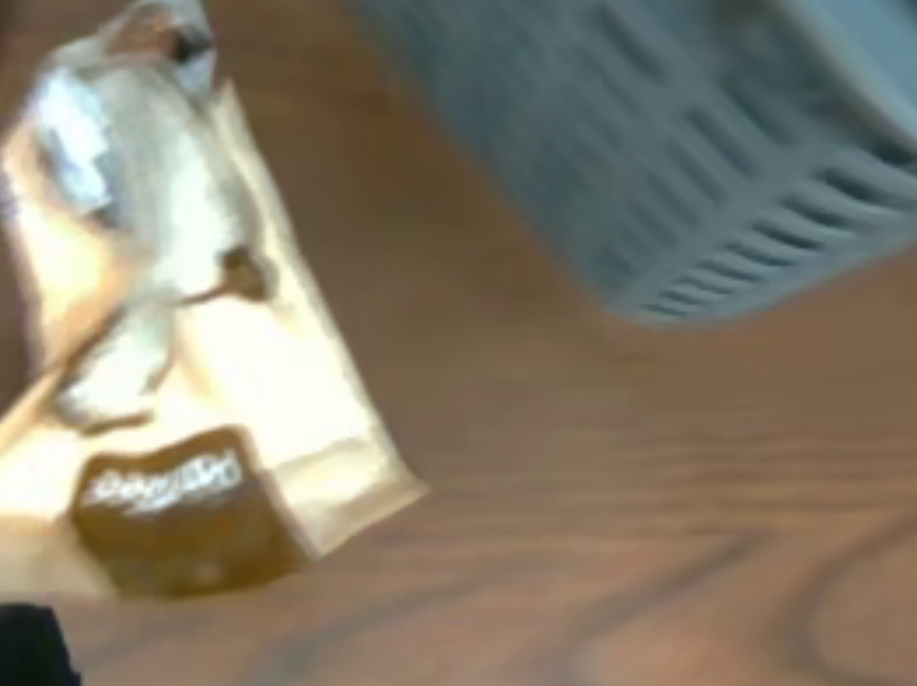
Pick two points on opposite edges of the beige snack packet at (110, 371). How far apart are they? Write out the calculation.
Physical size ≈ 17.0 cm
Edges: (6, 143), (210, 588)
Size in the image = √((210 - 6)² + (588 - 143)²) = 490 px
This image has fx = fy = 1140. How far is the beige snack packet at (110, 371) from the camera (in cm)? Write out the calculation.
Distance = focal length × physical size / size in the image = 1140 × 17.0 / 490 = 39.6 cm
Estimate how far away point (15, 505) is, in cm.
34.0
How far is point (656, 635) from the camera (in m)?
0.430
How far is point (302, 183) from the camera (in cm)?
44.8
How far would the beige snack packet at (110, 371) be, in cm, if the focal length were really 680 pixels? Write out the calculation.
Distance = focal length × physical size / size in the image = 680 × 17.0 / 490 = 23.6 cm
